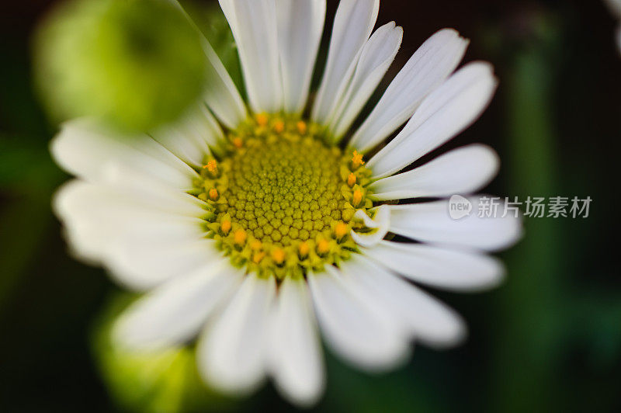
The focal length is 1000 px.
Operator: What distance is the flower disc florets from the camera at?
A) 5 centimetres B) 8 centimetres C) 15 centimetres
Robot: B
